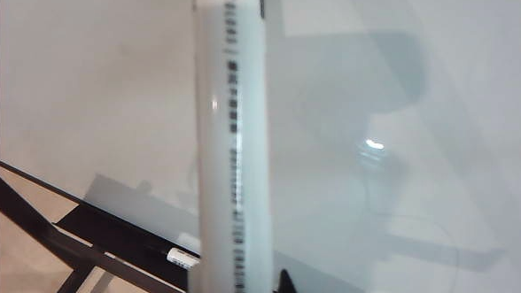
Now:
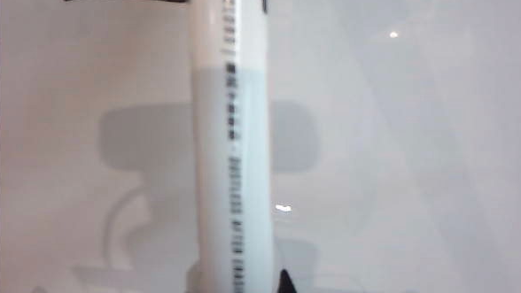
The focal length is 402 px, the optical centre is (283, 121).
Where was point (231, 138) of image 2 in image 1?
moved
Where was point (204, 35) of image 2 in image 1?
moved
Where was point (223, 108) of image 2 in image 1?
moved
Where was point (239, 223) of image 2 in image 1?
moved
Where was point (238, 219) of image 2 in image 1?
moved
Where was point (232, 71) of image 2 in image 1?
moved
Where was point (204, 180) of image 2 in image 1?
moved
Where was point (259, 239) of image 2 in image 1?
moved
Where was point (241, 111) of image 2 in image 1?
moved
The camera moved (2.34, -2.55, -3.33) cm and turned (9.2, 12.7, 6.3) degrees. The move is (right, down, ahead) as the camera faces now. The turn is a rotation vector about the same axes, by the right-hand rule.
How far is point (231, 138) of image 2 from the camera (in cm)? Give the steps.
Same point in image 1: it moved, so can't triangulate
Depth by eye: about 7.1 cm
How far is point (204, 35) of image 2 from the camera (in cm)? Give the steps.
Same point in image 1: it moved, so can't triangulate
Depth by eye: about 6.9 cm
